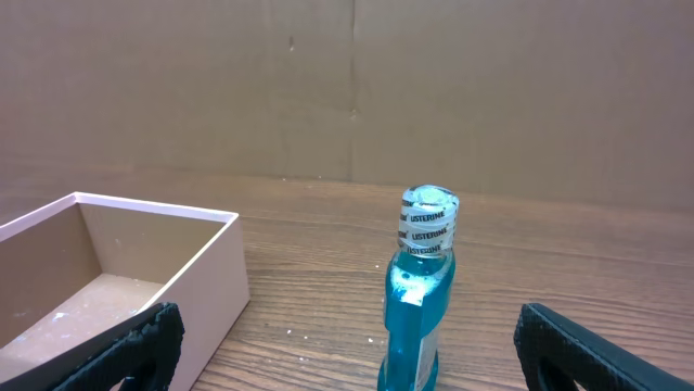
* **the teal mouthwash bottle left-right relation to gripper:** right
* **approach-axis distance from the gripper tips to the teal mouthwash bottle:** 0.09 m
